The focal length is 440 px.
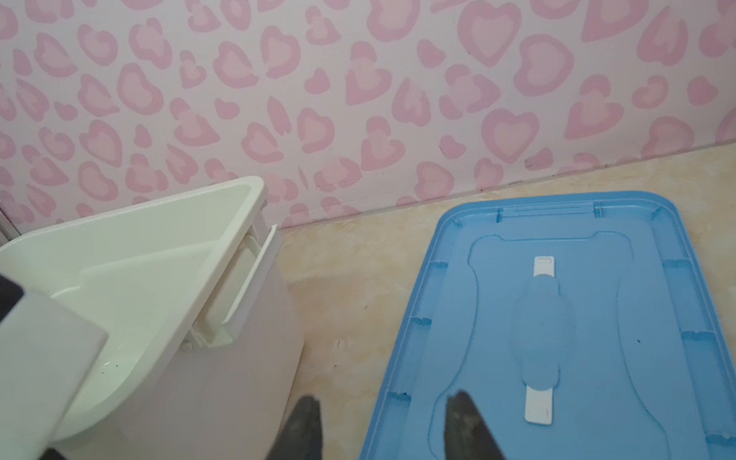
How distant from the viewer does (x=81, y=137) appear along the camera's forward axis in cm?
69.0

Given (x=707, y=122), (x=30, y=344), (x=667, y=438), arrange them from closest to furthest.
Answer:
(x=30, y=344) < (x=667, y=438) < (x=707, y=122)

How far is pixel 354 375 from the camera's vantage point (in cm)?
42.2

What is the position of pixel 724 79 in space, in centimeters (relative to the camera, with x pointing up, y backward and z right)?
(16.4, -47.7, 41.6)

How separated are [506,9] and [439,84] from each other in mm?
115

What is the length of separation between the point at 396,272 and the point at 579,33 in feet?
1.110

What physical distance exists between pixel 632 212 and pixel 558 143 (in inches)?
5.65

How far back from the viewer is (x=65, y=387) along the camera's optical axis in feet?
0.318

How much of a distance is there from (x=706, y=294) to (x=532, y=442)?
177 mm

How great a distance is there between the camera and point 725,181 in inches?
17.45

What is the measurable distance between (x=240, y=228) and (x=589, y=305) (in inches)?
11.78

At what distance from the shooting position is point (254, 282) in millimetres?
303

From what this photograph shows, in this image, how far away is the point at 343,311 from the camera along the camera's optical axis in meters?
0.491

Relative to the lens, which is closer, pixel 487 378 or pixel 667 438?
pixel 667 438

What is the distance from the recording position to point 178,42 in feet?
1.888

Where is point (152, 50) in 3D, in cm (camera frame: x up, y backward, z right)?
(23.6, -58.8, -30.1)

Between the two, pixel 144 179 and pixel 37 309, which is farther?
pixel 144 179

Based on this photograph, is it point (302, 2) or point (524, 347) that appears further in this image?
point (302, 2)

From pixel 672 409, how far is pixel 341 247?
1.253 feet

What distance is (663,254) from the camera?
394 millimetres

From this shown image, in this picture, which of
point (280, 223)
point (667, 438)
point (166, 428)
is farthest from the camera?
point (280, 223)

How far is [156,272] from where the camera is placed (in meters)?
0.475

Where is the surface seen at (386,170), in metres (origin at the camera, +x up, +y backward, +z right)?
(0.082, -0.625, 0.028)
